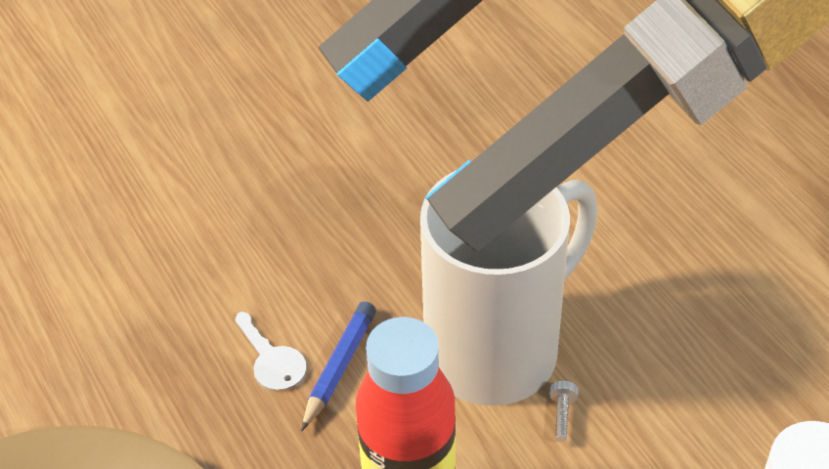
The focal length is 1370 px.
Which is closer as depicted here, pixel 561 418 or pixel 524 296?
pixel 524 296

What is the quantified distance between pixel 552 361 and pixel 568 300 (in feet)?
0.172

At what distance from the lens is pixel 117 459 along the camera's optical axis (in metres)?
0.675

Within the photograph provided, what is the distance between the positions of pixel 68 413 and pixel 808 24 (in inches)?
19.05

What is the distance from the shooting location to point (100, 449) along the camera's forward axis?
678mm

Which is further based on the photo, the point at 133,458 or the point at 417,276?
the point at 417,276

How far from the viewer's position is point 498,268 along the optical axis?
2.393ft

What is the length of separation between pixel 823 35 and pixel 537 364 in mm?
343

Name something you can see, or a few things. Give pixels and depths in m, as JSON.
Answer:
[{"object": "mug", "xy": [503, 306], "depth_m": 0.645}, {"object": "pencil", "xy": [338, 361], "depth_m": 0.717}]

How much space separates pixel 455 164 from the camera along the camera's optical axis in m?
0.821

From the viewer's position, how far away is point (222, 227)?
2.602 ft

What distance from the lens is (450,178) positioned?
1.160 feet

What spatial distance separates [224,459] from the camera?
0.691 m

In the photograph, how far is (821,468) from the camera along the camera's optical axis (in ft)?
1.364

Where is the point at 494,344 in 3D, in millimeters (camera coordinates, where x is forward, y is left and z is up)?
(667, -39, -54)

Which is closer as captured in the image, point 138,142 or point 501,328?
point 501,328

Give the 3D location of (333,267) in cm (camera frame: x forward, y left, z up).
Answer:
(77.1, 4.6, -1.8)

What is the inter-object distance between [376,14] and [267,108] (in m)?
0.483
